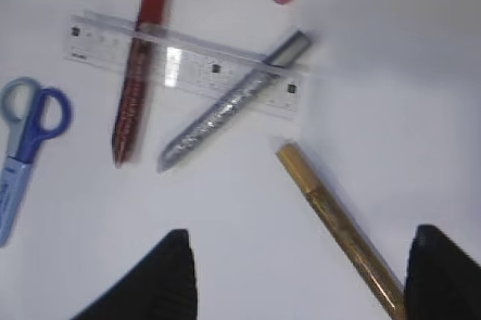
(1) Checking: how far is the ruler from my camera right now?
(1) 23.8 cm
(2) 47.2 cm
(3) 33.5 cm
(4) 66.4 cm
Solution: 3
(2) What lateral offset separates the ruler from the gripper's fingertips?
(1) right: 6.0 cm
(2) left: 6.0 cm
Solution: 2
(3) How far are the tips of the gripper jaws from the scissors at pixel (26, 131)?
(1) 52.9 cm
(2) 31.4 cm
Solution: 2
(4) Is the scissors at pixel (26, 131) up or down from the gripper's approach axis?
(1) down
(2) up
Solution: 1
